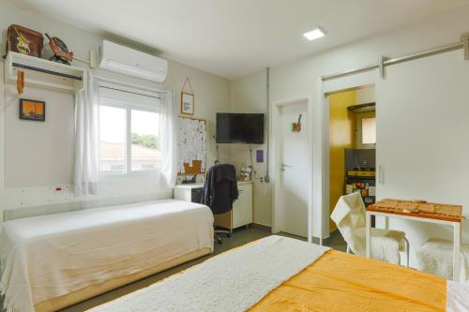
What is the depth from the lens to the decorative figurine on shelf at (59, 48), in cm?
269.5
